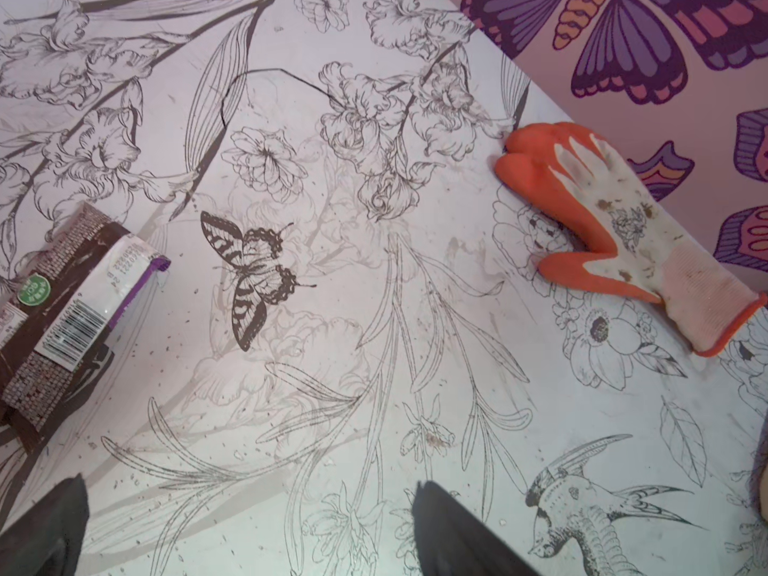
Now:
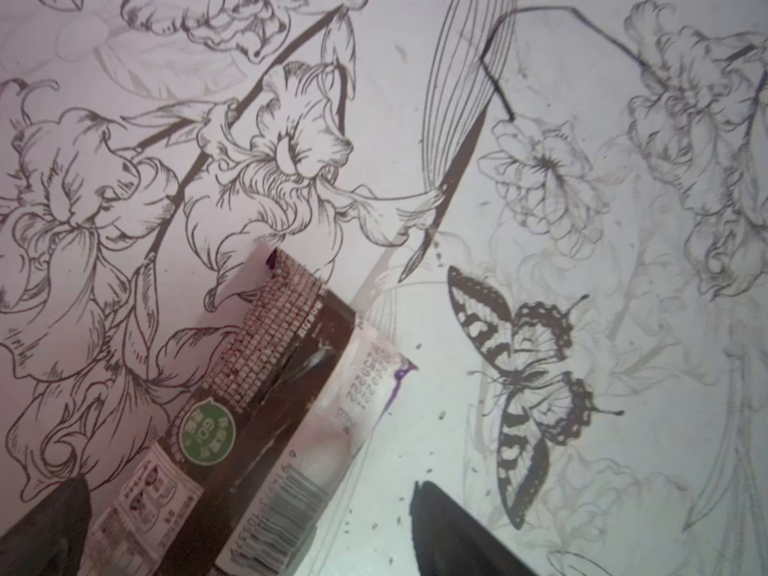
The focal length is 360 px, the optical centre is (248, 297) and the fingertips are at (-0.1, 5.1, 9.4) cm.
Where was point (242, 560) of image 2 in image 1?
[50, 348]
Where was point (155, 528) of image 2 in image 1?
[0, 335]
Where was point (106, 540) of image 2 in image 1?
out of view
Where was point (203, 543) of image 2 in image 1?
[27, 340]
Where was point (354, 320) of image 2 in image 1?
[126, 234]
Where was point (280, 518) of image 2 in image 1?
[72, 328]
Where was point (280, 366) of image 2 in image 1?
[75, 254]
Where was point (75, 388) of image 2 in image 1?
out of view
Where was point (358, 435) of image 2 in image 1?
[122, 287]
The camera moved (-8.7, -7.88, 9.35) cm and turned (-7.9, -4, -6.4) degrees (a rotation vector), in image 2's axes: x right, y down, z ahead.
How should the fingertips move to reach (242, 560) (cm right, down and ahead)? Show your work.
Match in image 1: (50, 348)
Lens distortion: small
With the camera's turn undone = (50, 348) rotated by (7.9, 4, 6.4) degrees = (81, 277)
Disparity in y = 277 − 560 = -283 px
Pixels from centre = 277 − 297 = -20 px
Depth = (focal length × move down − pixels from centre × move ahead) / disparity = (360 × (-7.88) − (-20) × 9.35) / (-283) = (-2836.8 − (-187)) / (-283) = -2649.8 / (-283) = 9.4 cm
Right of the camera ≈ -0.1 cm
Down from the camera ≈ 6.4 cm
Offset = (right, down, depth) − fingertips = (-0.1, 6.4, 9.4) − (-0.1, 5.1, 9.4) = (0.0, 1.3, 0.0) cm
Is that point where the fingertips would close? maybe
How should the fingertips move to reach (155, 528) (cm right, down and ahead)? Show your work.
Match in image 1: (0, 335)
Lens distortion: small
With the camera's turn undone = (0, 335) rotated by (7.9, 4, 6.4) degrees = (36, 259)
Disparity in y = 259 − 528 = -269 px
Pixels from centre = 259 − 297 = -38 px
Depth = (focal length × move down − pixels from centre × move ahead) / disparity = (360 × (-7.88) − (-38) × 9.35) / (-269) = (-2836.8 − (-355.3)) / (-269) = -2481.5 / (-269) = 9.2 cm
Right of the camera ≈ -2.4 cm
Down from the camera ≈ 5.6 cm
Offset = (right, down, depth) − fingertips = (-2.4, 5.6, 9.2) − (-0.1, 5.1, 9.4) = (-2.3, 0.5, -0.2) cm
Is that point where the fingertips would close? maybe
